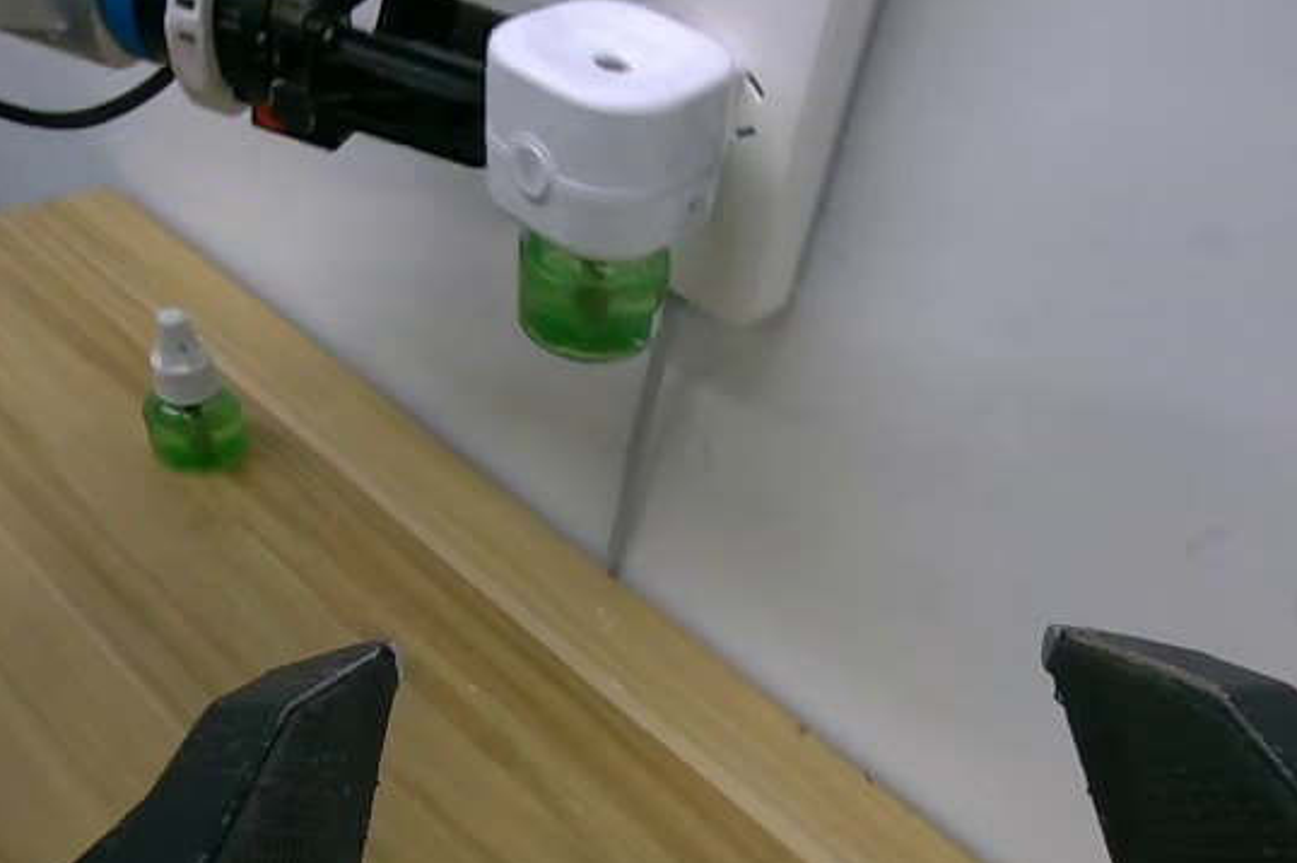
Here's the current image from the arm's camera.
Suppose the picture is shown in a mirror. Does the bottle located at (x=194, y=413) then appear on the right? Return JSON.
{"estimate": "yes"}

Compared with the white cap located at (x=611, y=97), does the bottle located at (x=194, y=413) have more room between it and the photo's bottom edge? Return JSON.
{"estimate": "no"}

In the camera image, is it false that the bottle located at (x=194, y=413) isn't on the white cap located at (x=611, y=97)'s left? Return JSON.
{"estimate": "yes"}

